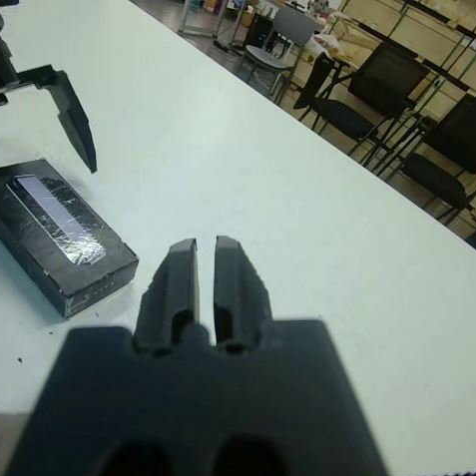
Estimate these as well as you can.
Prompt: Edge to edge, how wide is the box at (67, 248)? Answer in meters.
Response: 0.059 m

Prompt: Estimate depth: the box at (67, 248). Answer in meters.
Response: 0.187 m

